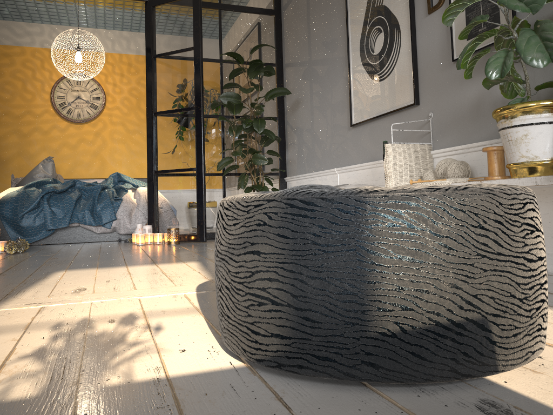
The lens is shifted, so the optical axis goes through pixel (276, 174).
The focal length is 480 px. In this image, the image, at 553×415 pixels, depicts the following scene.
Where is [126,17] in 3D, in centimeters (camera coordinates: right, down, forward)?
(-208, -218, 662)

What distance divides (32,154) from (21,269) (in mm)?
4475

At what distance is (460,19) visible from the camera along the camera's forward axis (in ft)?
8.17

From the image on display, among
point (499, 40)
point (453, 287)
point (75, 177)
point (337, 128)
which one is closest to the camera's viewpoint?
point (453, 287)

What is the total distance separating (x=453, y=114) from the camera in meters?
2.58

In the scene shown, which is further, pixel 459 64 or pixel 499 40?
pixel 499 40

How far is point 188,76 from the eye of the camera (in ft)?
14.4

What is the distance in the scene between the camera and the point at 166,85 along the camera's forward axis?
4.48 meters

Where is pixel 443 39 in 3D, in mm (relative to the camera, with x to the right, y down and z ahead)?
(928, -752, 2651)

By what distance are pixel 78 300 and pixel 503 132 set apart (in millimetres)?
1702

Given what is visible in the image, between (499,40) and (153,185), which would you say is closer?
(499,40)

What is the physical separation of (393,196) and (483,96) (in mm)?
1836

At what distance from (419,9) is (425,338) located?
250 centimetres

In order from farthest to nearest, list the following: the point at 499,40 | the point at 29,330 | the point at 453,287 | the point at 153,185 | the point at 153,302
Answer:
the point at 153,185 → the point at 499,40 → the point at 153,302 → the point at 29,330 → the point at 453,287

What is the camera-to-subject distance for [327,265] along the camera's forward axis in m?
0.80

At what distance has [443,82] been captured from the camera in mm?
2658

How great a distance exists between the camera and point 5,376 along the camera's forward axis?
928 millimetres

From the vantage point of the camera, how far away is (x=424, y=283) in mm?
774

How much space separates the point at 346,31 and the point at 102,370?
3207 mm

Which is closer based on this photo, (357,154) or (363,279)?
(363,279)

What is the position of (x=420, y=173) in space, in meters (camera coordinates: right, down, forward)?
(0.81, -0.01, 2.67)

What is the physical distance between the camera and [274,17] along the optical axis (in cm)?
506

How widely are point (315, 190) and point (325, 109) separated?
3.30m
